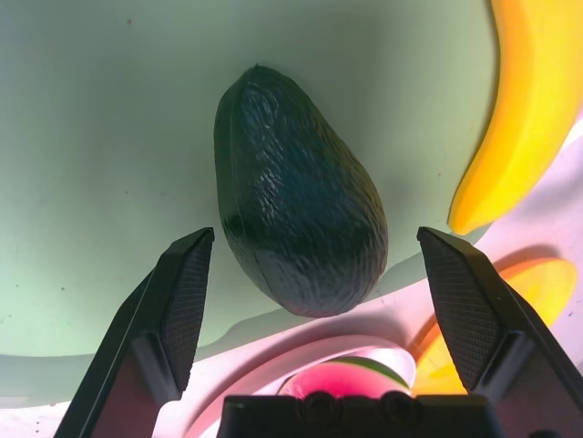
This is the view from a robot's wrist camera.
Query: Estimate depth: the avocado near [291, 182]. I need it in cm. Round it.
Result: 11 centimeters
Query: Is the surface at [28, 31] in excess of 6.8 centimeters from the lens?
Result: yes
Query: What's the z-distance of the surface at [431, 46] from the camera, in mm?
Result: 153 millimeters
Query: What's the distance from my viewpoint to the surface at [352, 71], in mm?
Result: 145 millimeters
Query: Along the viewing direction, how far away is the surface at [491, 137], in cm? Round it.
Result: 18 centimeters
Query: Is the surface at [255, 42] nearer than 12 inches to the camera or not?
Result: yes
